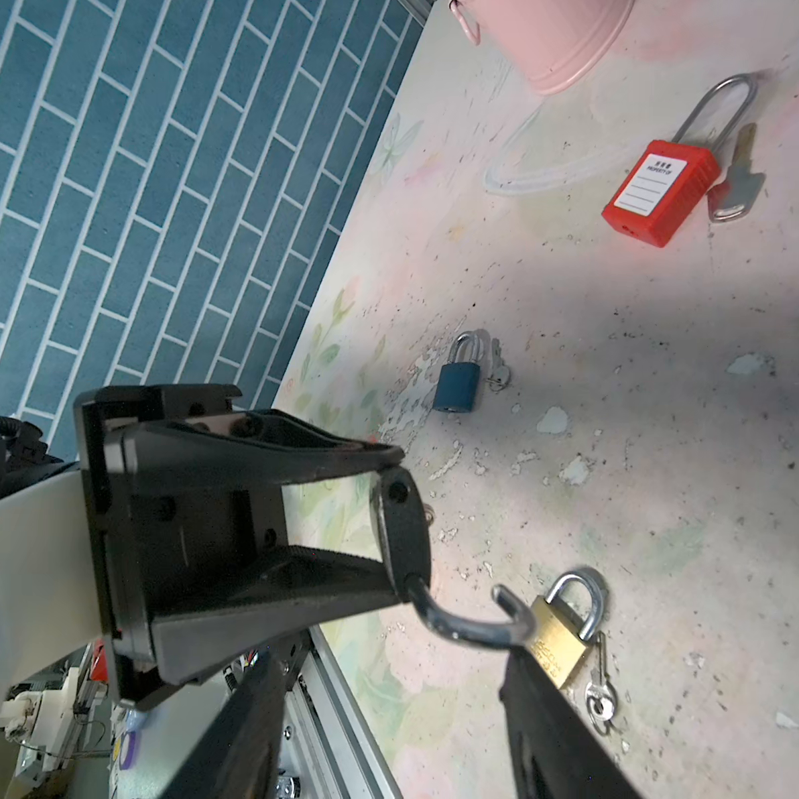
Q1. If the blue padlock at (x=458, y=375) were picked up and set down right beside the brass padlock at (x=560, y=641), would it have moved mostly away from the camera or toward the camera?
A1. Toward the camera.

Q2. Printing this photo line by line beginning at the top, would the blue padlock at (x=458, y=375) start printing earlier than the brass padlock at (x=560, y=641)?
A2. Yes.

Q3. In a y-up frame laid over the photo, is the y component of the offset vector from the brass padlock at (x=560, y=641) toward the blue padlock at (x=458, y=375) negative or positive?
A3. Positive.

